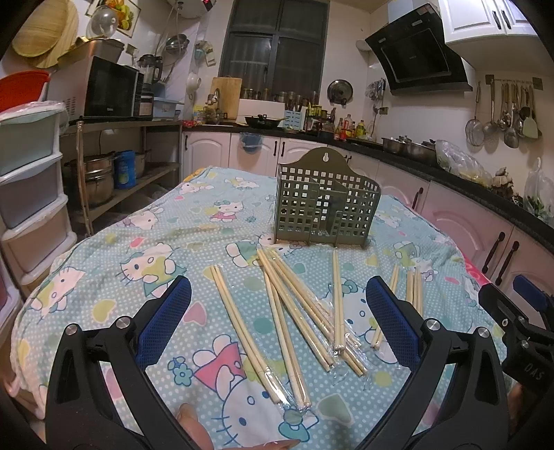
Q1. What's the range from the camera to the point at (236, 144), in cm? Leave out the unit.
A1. 165.6

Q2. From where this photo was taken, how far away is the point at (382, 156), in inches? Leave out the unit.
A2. 37.0

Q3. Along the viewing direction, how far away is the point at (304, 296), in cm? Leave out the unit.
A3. 24.2

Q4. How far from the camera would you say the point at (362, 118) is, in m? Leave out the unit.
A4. 2.081

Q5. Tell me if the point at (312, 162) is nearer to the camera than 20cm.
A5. no

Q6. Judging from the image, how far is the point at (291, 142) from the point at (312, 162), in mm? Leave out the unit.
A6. 1423

